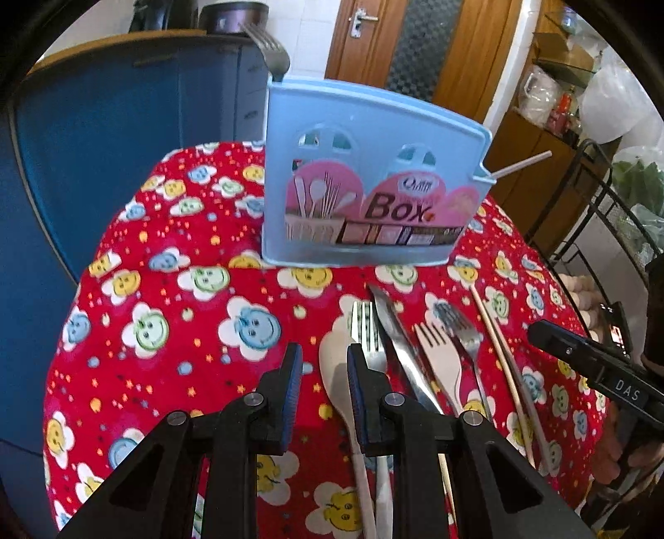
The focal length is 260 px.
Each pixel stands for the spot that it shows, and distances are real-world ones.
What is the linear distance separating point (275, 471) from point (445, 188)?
213 mm

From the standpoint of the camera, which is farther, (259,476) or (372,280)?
(372,280)

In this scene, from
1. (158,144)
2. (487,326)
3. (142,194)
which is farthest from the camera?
(158,144)

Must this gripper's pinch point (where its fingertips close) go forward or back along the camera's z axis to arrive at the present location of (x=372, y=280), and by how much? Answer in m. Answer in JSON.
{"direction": "forward", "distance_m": 0.063}

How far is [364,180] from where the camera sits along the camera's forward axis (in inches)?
6.02

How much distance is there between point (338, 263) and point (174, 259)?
0.468 ft

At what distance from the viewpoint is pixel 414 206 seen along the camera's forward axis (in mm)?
175

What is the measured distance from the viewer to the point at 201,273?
0.172m

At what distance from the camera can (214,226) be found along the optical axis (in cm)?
22.6

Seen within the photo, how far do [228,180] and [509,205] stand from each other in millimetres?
1086

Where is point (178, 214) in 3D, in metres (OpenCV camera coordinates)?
(-0.155, -0.073, 0.228)

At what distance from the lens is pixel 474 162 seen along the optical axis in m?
0.150

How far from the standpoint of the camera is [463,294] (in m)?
0.210

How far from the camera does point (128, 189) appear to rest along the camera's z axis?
427 mm

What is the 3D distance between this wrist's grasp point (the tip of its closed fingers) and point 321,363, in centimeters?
2.3

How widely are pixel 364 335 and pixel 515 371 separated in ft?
0.456

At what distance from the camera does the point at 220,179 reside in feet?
0.907

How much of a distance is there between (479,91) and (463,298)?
4.528 feet

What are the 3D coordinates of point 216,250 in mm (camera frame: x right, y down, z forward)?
(-97, -30, 210)

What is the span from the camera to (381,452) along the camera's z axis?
65 mm

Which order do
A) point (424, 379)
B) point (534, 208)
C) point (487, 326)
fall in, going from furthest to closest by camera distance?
point (534, 208) → point (487, 326) → point (424, 379)

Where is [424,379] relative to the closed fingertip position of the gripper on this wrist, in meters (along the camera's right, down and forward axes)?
(0.061, 0.024, 0.012)

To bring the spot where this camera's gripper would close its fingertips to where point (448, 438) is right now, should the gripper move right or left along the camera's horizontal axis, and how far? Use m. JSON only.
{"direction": "right", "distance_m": 0.037}

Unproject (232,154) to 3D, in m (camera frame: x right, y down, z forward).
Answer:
(-0.135, -0.185, 0.314)

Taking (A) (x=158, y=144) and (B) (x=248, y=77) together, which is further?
(B) (x=248, y=77)

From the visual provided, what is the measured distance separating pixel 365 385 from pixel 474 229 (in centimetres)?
31.9

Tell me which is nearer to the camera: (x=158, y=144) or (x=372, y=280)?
(x=372, y=280)
